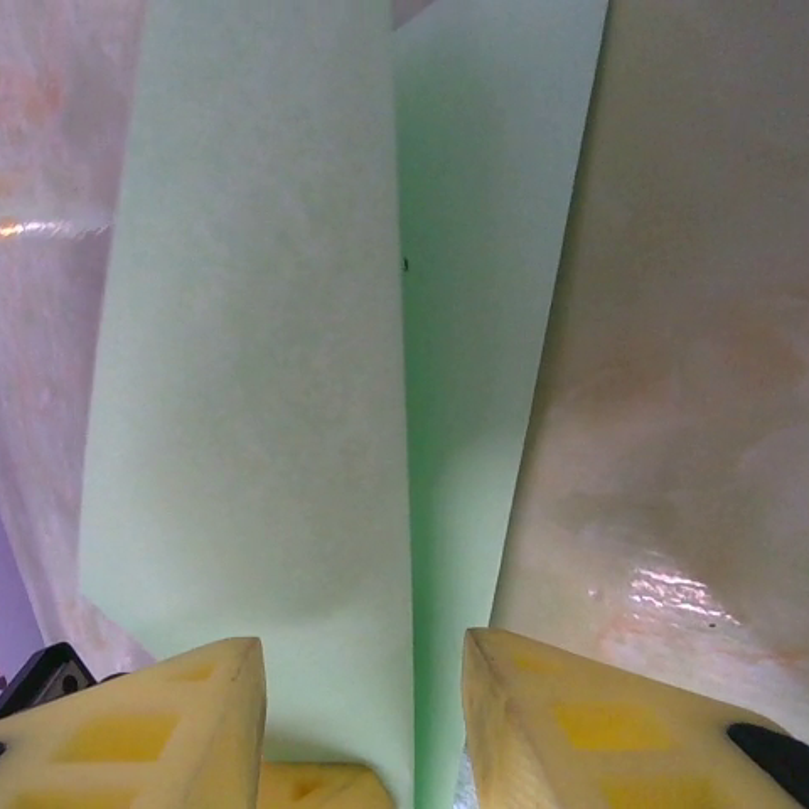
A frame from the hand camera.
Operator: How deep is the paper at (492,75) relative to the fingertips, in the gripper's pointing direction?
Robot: 3.7 cm ahead.
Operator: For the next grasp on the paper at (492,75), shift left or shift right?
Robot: Right for the paper at (492,75).
